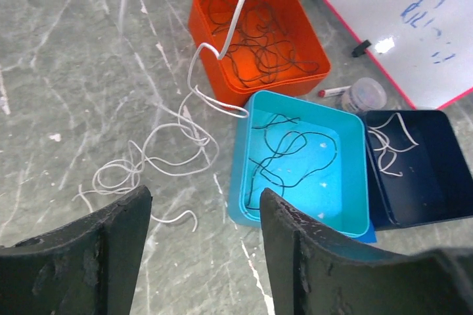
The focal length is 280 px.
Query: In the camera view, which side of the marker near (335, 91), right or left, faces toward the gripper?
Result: left
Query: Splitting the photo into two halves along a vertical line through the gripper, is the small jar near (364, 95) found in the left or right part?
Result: right
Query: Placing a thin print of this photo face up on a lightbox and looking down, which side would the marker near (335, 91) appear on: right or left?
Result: right
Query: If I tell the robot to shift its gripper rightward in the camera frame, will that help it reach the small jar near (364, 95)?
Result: yes
